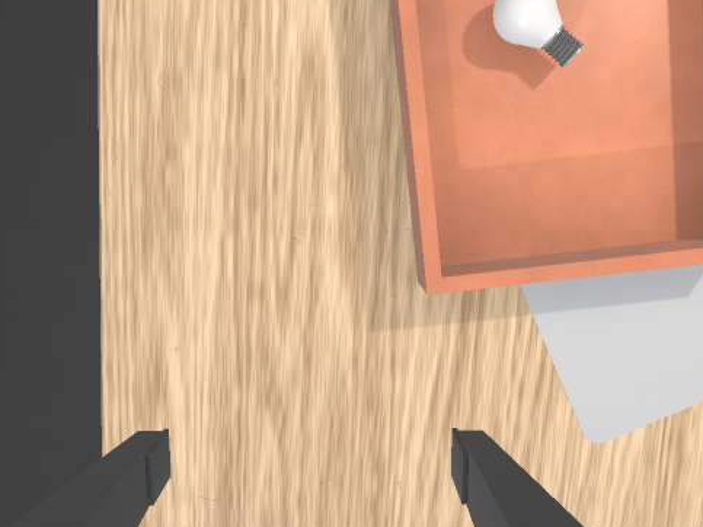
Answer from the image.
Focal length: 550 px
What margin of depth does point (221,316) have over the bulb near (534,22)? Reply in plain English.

About 1.9 inches.

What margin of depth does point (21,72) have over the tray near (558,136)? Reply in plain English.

About 28.6 inches.

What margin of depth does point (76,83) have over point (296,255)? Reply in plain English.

About 28.3 inches.

